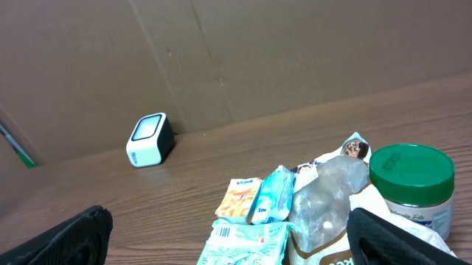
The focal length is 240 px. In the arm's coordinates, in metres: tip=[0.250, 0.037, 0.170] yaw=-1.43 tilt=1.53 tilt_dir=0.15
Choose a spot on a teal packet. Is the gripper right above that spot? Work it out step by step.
Teal packet: at (276, 193)
Where the gripper would land: below the image
Error right in the image ≈ 0.010 m
Error up in the image ≈ 0.168 m
Image right, in the arm's axes = (cos(yaw), sin(yaw)) = (cos(-1.43), sin(-1.43)) = (0.140, -0.990)
Image up, in the arm's axes = (-sin(yaw), cos(yaw)) = (0.990, 0.140)
Move = error right * image right + error up * image up = 0.010 * (0.140, -0.990) + 0.168 * (0.990, 0.140) = (0.168, 0.014) m
Target = tip + move = (0.250, 0.037) + (0.168, 0.014) = (0.418, 0.051) m
Length of the move = sqrt(0.168^2 + 0.014^2) = 0.169 m
Lined up (within 0.02 m)? 0.169 >= 0.02, so no
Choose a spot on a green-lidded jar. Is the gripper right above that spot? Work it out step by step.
Green-lidded jar: at (411, 168)
Where the gripper would land: below the image
Error right in the image ≈ 0.139 m
Error up in the image ≈ 0.112 m
Image right, in the arm's axes = (cos(yaw), sin(yaw)) = (cos(-1.43), sin(-1.43)) = (0.140, -0.990)
Image up, in the arm's axes = (-sin(yaw), cos(yaw)) = (0.990, 0.140)
Move = error right * image right + error up * image up = 0.139 * (0.140, -0.990) + 0.112 * (0.990, 0.140) = (0.130, -0.122) m
Target = tip + move = (0.250, 0.037) + (0.130, -0.122) = (0.380, -0.085) m
Length of the move = sqrt(0.130^2 + (-0.122)^2) = 0.178 m
Lined up (within 0.02 m)? 0.178 >= 0.02, so no
